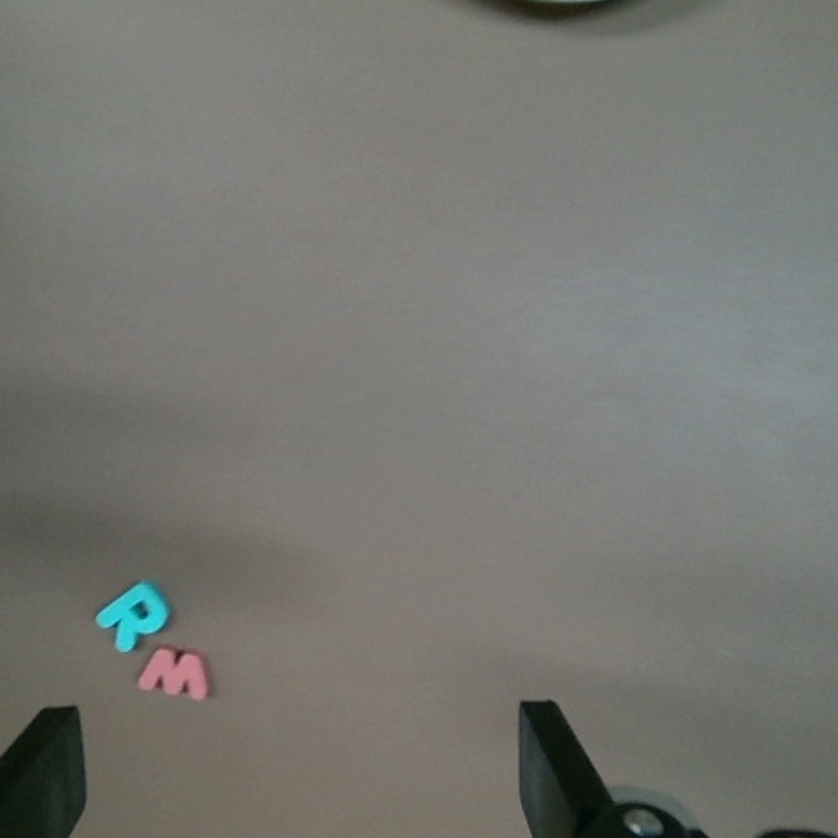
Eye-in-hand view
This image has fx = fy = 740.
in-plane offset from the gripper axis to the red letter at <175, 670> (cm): 7.9 to the left, then 8.4 down
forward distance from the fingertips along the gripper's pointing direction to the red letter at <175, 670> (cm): 21.7
